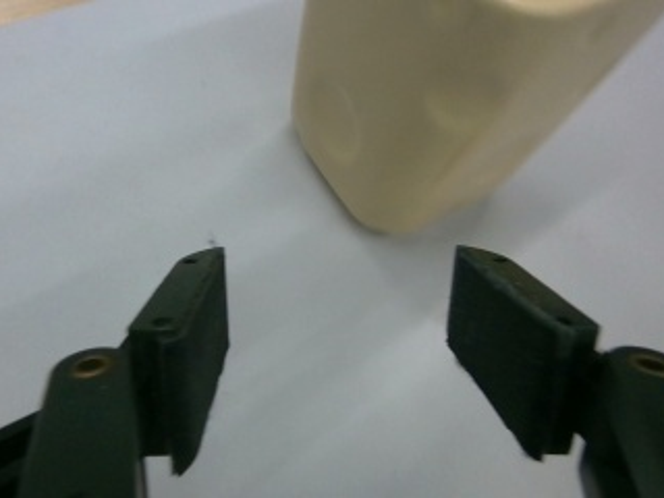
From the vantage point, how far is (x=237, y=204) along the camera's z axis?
0.629ft

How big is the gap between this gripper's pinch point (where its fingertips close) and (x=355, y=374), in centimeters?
6.8

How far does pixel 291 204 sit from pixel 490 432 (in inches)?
4.68

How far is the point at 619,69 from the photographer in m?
0.281

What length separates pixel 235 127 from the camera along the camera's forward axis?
0.690 ft

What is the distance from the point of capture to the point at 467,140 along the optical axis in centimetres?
12.6

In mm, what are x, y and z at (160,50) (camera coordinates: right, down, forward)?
(-87, -101, 223)

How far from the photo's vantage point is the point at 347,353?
6.76 inches

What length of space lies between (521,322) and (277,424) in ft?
0.343

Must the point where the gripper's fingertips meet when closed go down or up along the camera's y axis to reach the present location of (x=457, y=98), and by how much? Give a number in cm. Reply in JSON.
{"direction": "up", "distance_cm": 4.6}

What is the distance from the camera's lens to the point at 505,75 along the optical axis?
107 mm

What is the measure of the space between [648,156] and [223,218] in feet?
0.746

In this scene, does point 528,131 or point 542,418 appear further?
point 528,131

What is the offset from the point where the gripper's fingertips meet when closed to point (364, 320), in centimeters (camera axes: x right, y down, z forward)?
(1.0, 2.1, 6.5)

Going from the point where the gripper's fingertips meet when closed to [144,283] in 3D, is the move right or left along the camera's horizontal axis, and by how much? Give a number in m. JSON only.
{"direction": "left", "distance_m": 0.074}

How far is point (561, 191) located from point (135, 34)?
23.0cm

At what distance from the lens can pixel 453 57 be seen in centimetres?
10.8

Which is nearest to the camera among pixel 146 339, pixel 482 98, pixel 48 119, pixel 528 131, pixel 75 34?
pixel 146 339

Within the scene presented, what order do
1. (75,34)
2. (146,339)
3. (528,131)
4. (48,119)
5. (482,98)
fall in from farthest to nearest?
(75,34)
(48,119)
(528,131)
(482,98)
(146,339)

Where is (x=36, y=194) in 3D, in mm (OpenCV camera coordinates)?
(-122, -23, 177)

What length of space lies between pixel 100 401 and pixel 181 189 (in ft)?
0.471

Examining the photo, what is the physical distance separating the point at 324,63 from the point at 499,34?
68 mm

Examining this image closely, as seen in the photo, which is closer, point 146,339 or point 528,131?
point 146,339

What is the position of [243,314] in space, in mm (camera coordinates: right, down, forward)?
(-34, 25, 171)

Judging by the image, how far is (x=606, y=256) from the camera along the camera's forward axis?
21.6 cm

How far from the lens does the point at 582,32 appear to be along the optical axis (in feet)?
0.335

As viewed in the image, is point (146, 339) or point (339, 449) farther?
point (339, 449)
